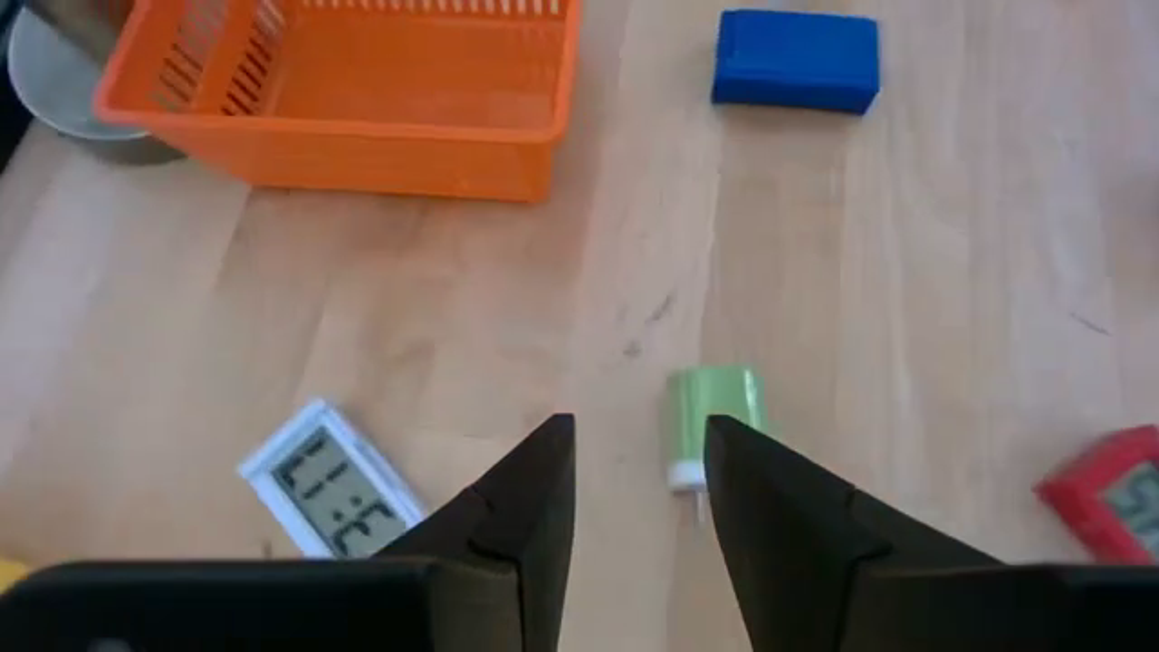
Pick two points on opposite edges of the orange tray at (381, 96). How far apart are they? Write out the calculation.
Physical span ≈ 14.7 cm
Edges: (96, 100), (569, 100)
Span in the image = 569 - 96 = 473 px
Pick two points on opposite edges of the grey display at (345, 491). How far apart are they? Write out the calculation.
Physical span ≈ 2.1 cm
Edges: (310, 521), (365, 476)
Span in the image = √((365 - 310)² + (521 - 476)²) = 71 px
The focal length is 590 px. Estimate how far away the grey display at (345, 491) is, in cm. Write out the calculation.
Distance from the camera = focal length × physical span / span in the image = 590 × 2.1 / 71 = 17.5 cm
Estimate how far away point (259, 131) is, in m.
0.187
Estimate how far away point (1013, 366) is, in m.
0.199
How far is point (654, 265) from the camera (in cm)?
21.8
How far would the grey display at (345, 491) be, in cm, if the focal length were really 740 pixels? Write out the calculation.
Distance from the camera = focal length × physical span / span in the image = 740 × 2.1 / 71 = 21.9 cm
